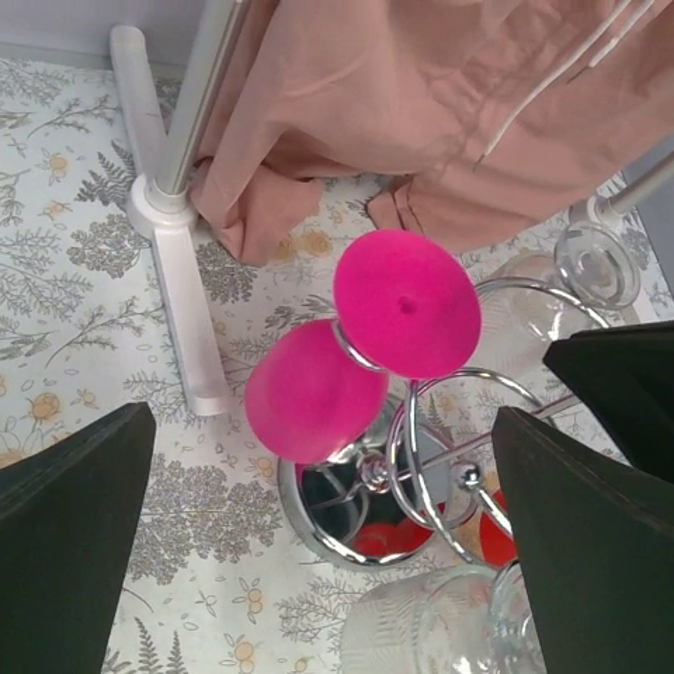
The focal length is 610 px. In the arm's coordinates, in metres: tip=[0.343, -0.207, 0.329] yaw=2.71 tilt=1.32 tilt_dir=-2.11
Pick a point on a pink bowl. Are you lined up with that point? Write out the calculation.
Pink bowl: pixel (312, 393)
Spot straight below the gripper: (158, 548)
Gap right in the picture ~ 0.056 m
Gap up in the picture ~ 0.070 m
Picture right, in the arm's axes = (cos(yaw), sin(yaw)) = (cos(2.71), sin(2.71)) = (-0.908, 0.418)
Picture up, in the arm's axes = (-sin(yaw), cos(yaw)) = (-0.418, -0.908)
Move = gap right * picture right + gap up * picture up = 0.056 * (-0.908, 0.418) + 0.070 * (-0.418, -0.908) = (-0.080, -0.040) m
Target = tip + move = (0.343, -0.207) + (-0.080, -0.040) = (0.263, -0.247) m
Length of the move = sqrt((-0.080)**2 + (-0.040)**2) = 0.089 m
Lined up (within 0.02 m)? 0.089 >= 0.02, so no
